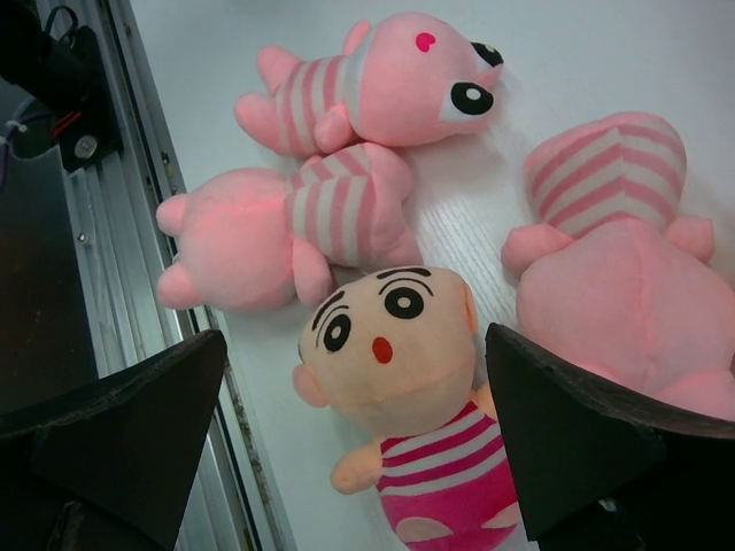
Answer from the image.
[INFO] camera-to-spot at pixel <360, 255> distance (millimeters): 311
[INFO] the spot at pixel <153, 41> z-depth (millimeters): 515
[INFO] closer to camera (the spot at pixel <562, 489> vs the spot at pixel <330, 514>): spot at pixel <562, 489>
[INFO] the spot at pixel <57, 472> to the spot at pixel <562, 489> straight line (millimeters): 91
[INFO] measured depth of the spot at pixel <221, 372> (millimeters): 147
